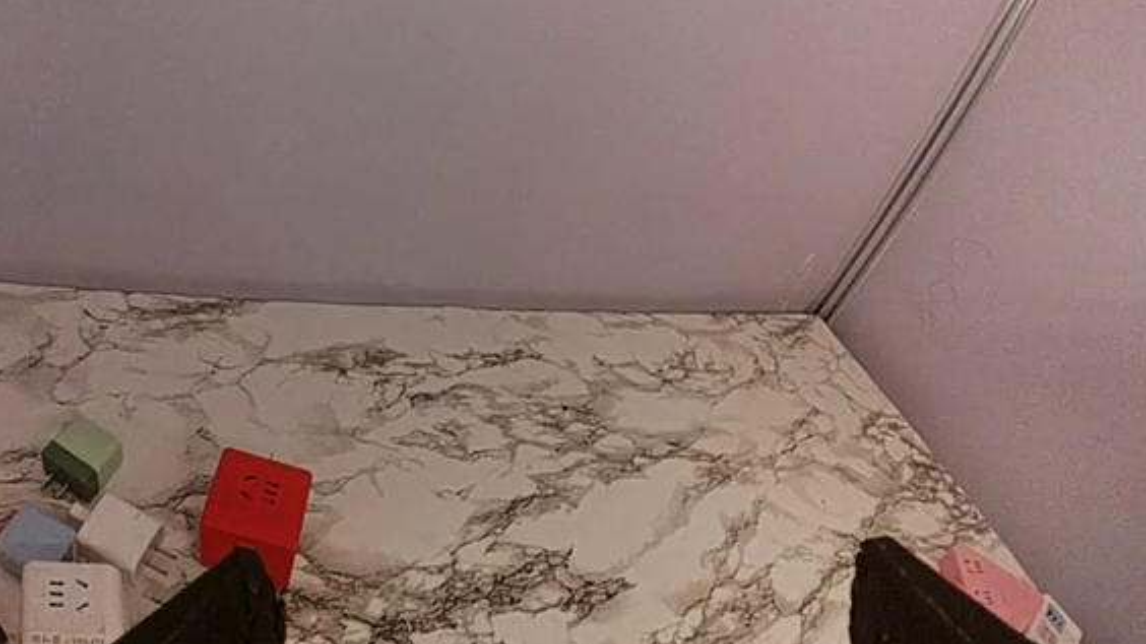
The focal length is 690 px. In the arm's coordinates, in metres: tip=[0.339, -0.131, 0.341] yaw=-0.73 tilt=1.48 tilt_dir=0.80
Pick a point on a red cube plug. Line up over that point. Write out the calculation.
Red cube plug: at (257, 500)
Spot straight below the gripper: below the picture
Gap right in the picture ~ -0.078 m
Gap up in the picture ~ 0.177 m
Picture right, in the arm's axes = (cos(yaw), sin(yaw)) = (cos(-0.73), sin(-0.73)) = (0.745, -0.667)
Picture up, in the arm's axes = (-sin(yaw), cos(yaw)) = (0.667, 0.745)
Move = gap right * picture right + gap up * picture up = -0.078 * (0.745, -0.667) + 0.177 * (0.667, 0.745) = (0.060, 0.184) m
Target = tip + move = (0.339, -0.131) + (0.060, 0.184) = (0.399, 0.053) m
Length of the move = sqrt(0.060**2 + 0.184**2) = 0.194 m
Already lined up (within 0.02 m)? 0.194 >= 0.02, so no
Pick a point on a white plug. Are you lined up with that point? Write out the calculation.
White plug: at (72, 602)
Spot straight below the gripper: below the picture
Gap right in the picture ~ -0.154 m
Gap up in the picture ~ 0.073 m
Picture right, in the arm's axes = (cos(yaw), sin(yaw)) = (cos(-0.73), sin(-0.73)) = (0.745, -0.667)
Picture up, in the arm's axes = (-sin(yaw), cos(yaw)) = (0.667, 0.745)
Move = gap right * picture right + gap up * picture up = -0.154 * (0.745, -0.667) + 0.073 * (0.667, 0.745) = (-0.066, 0.157) m
Target = tip + move = (0.339, -0.131) + (-0.066, 0.157) = (0.273, 0.026) m
Length of the move = sqrt((-0.066)**2 + 0.157**2) = 0.170 m
Lined up (within 0.02 m)? 0.170 >= 0.02, so no
